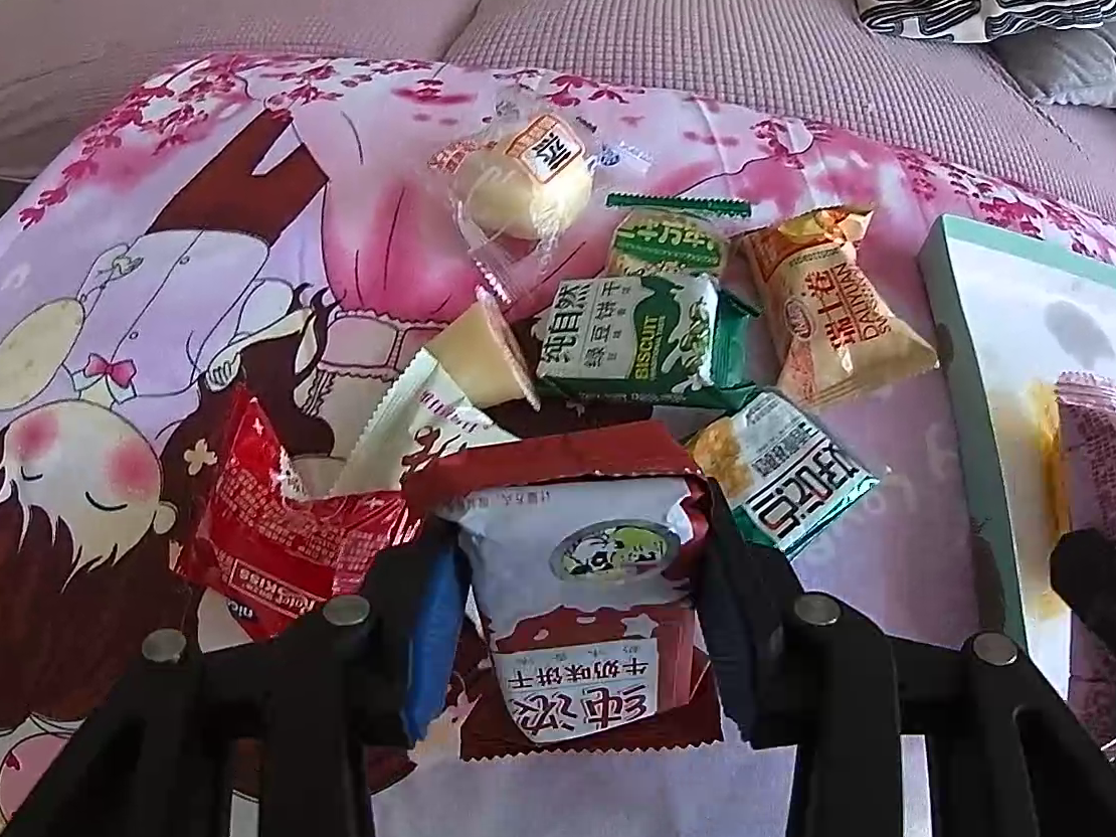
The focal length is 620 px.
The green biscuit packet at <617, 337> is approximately 1.7 inches in width.
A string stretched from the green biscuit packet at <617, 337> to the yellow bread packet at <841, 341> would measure 3.2 inches.
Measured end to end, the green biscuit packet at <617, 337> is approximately 2.8 inches.
